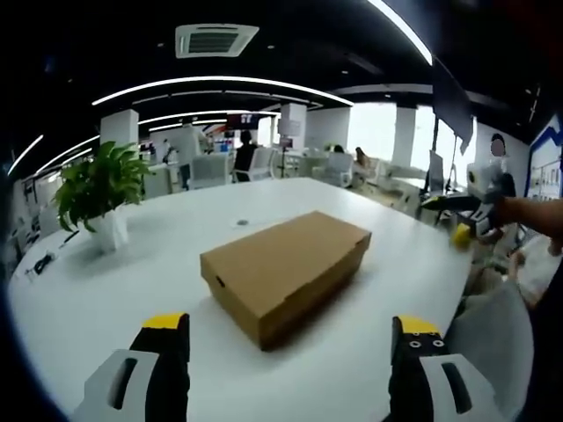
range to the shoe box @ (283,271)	0.8 feet.
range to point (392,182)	12.7 feet.
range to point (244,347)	0.7 feet.
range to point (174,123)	15.6 feet.
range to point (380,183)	13.5 feet.
